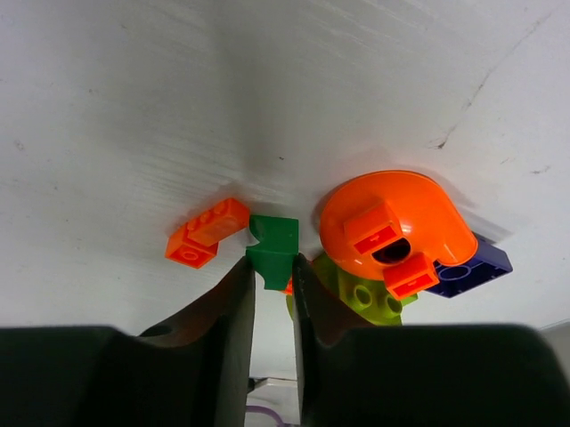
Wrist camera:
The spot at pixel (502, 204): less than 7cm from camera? No
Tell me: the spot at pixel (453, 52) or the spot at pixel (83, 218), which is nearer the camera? The spot at pixel (453, 52)
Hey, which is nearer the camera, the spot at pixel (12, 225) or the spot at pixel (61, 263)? The spot at pixel (12, 225)
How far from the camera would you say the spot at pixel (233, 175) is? 11.7cm
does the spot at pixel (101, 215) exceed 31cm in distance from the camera No
